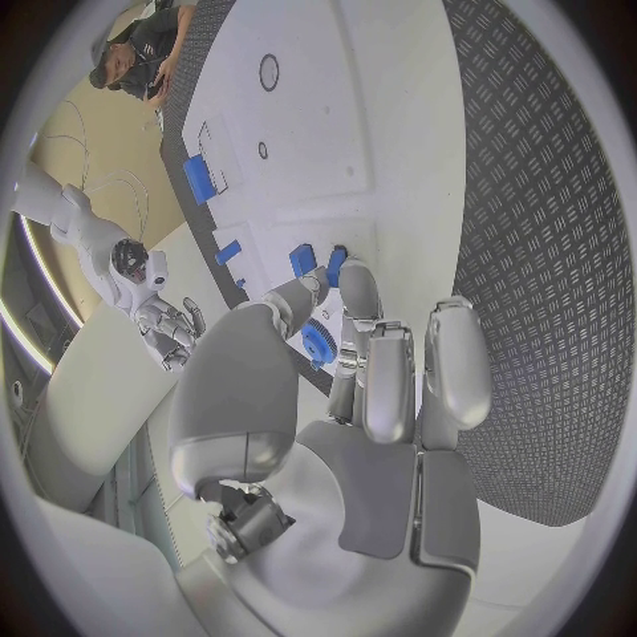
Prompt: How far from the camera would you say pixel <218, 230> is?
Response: 27.6 cm

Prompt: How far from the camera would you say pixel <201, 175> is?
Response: 19.7 cm

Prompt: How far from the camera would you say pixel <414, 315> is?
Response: 11.9 cm

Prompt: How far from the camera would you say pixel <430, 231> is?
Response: 8.4 cm

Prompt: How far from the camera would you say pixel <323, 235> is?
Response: 13.1 cm

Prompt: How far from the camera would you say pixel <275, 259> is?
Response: 20.6 cm

